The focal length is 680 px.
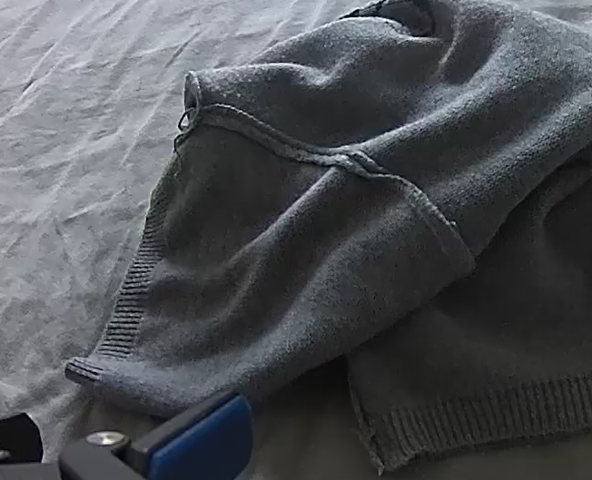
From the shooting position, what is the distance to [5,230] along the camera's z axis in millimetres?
391

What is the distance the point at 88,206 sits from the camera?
38.3 cm

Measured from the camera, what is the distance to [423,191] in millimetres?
242

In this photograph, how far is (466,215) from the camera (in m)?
0.228

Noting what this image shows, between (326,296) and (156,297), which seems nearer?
(326,296)

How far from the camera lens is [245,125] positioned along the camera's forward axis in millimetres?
305

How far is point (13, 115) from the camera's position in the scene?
19.63 inches

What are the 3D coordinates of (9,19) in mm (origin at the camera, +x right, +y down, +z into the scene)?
(-335, -238, 685)

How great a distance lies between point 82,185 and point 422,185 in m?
0.240

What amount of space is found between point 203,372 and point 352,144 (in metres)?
0.114

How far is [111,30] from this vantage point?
0.563 meters

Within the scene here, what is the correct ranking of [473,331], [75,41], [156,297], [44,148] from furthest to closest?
[75,41], [44,148], [156,297], [473,331]

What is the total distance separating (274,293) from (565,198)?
120 mm

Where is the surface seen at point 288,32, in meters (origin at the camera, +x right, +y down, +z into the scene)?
(-0.010, -0.147, 0.469)

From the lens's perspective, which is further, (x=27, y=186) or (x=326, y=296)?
(x=27, y=186)

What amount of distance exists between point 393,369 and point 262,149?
12.1 centimetres

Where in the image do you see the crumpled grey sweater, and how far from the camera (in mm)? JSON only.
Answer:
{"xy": [432, 217], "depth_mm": 230}

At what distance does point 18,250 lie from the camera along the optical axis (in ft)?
1.227
